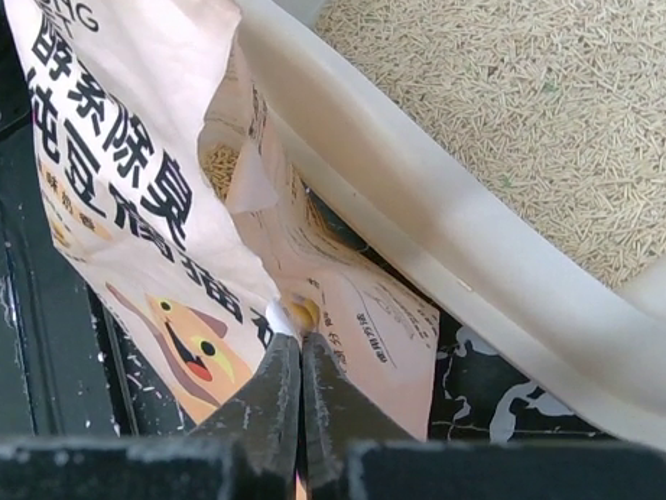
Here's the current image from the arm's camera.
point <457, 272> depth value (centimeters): 22.6
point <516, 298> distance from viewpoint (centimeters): 20.6
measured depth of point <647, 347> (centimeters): 19.0
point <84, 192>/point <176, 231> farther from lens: point <84, 192>
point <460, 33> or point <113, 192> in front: point <113, 192>
